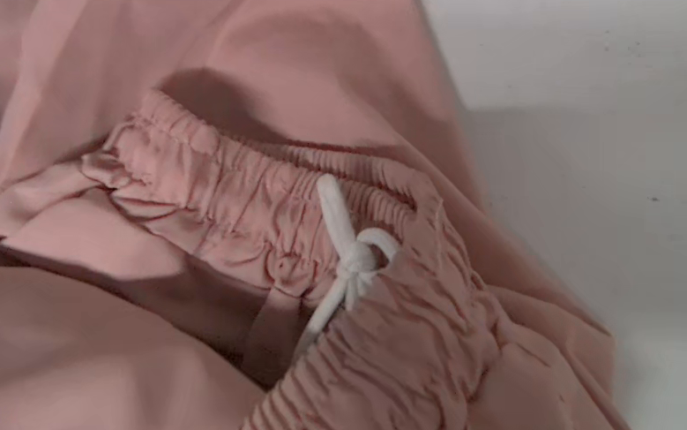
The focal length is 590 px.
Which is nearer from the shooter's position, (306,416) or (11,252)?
(306,416)

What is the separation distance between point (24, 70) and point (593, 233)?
203 mm

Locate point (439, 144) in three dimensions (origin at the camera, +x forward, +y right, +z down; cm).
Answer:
(22.3, 3.6, -2.6)

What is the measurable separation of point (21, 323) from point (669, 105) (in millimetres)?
230

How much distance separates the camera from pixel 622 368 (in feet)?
0.687

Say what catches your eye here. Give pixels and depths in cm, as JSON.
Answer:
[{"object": "waistband", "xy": [349, 396], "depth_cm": 14.5}]

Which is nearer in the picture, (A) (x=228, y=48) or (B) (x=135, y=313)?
(B) (x=135, y=313)

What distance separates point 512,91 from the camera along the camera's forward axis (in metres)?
0.230

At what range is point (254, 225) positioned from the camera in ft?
0.653

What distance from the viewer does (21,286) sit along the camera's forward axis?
183mm

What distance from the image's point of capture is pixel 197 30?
0.212 meters

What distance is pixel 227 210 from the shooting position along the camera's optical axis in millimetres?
198

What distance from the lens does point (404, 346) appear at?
0.491ft

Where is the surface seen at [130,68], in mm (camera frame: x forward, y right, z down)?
(204, -75, -49)

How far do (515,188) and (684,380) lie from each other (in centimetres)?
8.0

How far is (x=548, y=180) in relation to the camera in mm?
223

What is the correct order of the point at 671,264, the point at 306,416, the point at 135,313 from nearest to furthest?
the point at 306,416 → the point at 135,313 → the point at 671,264

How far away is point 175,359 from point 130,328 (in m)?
0.018
